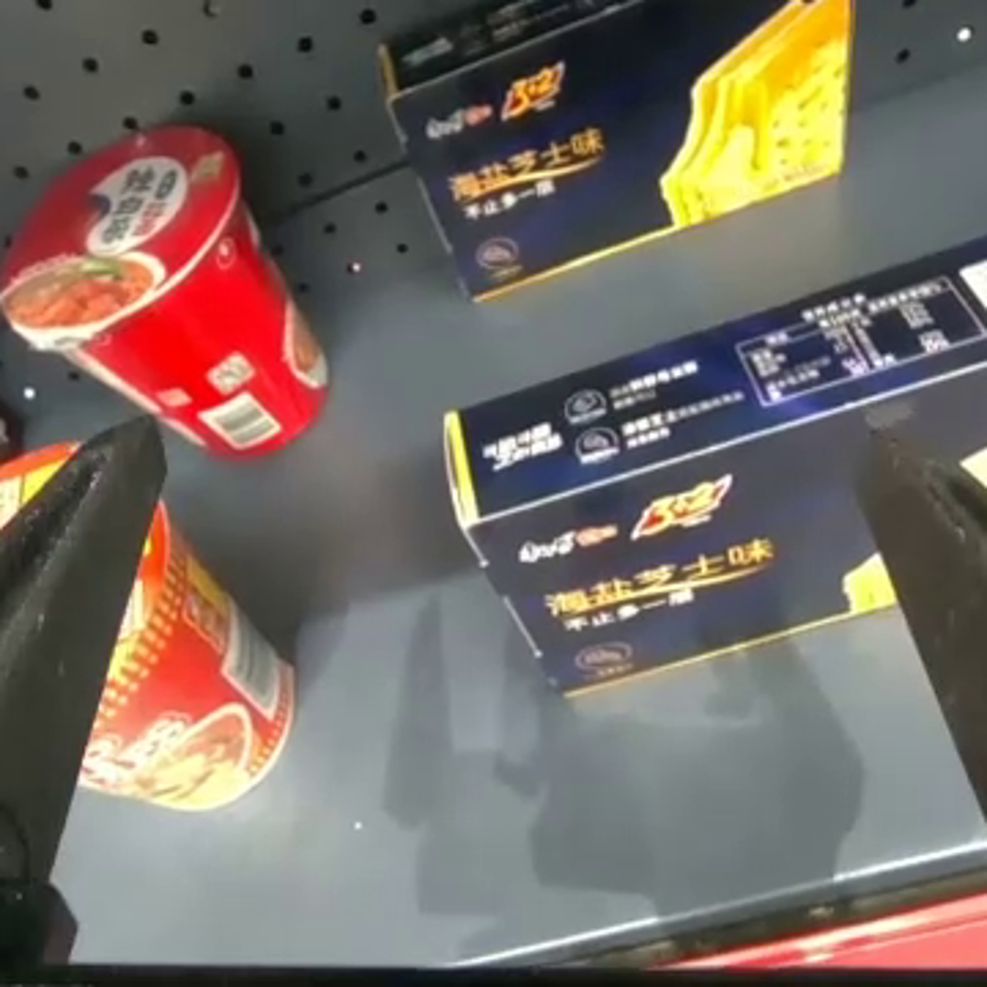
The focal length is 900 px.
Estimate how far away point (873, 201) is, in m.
0.354
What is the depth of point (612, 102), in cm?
32.5
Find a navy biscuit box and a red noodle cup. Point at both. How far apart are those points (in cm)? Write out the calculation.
Navy biscuit box: pixel (662, 522), depth ≈ 21.2 cm
Red noodle cup: pixel (143, 289), depth ≈ 29.2 cm
Offset in the image plane ≈ 16.7 cm
Depth offset = 29.2 - 21.2 = 8.0 cm
Straight-line distance = √(offset in the image plane² + depth offset²) = √(16.7² + 8.0²) = 18.5 cm
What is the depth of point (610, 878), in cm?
25.5
